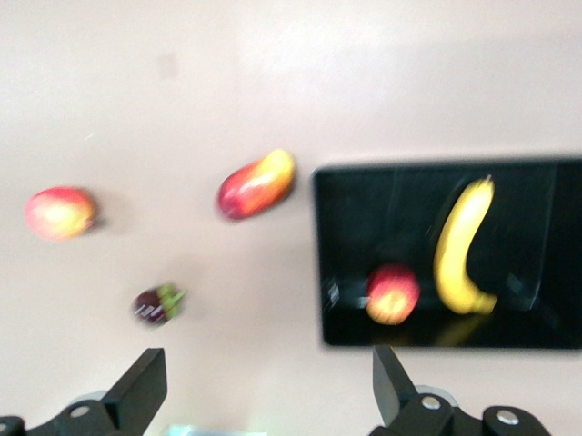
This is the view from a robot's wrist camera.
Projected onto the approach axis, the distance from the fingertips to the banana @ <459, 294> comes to 320 millimetres.
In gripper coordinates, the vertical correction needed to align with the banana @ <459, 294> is 67 millimetres down.
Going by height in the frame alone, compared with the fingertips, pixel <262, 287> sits higher.
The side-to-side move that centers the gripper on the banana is 241 millimetres right.
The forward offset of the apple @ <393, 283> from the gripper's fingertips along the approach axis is 301 millimetres.
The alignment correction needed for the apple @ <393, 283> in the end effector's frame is 142 millimetres right and 47 millimetres down.
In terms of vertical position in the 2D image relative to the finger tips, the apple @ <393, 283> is further up.
